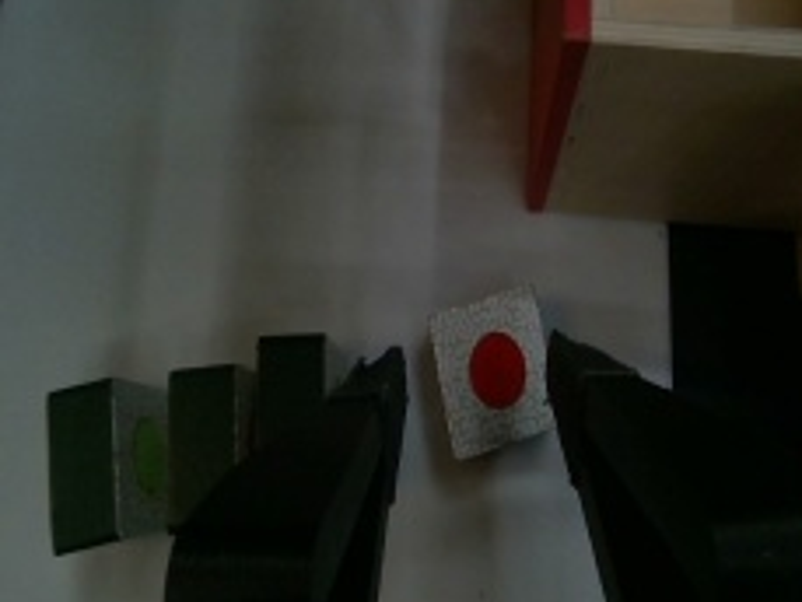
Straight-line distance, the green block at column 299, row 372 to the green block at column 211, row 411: 0.03 metres.
